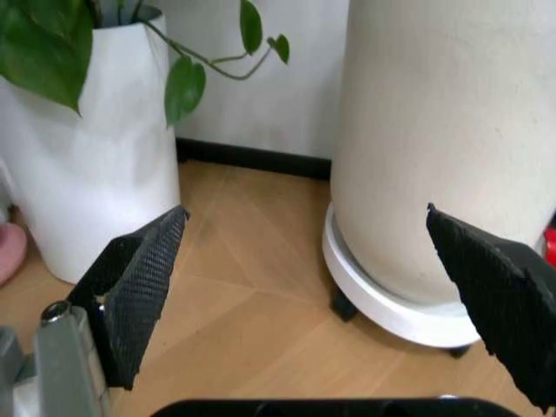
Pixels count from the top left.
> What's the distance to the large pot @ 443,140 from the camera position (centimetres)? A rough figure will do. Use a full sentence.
The range from the camera to the large pot @ 443,140 is 38cm.
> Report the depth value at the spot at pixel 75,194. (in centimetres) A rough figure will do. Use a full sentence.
Along the camera's viewing axis, the spot at pixel 75,194 is 55cm out.
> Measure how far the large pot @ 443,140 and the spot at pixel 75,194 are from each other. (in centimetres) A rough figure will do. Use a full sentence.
The direct distance between the large pot @ 443,140 and the spot at pixel 75,194 works out to 65cm.
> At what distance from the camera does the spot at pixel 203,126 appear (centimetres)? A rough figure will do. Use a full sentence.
The distance between the lens and the spot at pixel 203,126 is 103cm.
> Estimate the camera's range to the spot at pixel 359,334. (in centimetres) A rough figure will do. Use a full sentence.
In camera coordinates, the spot at pixel 359,334 has a depth of 61cm.
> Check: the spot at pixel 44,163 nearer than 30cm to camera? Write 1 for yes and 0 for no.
0
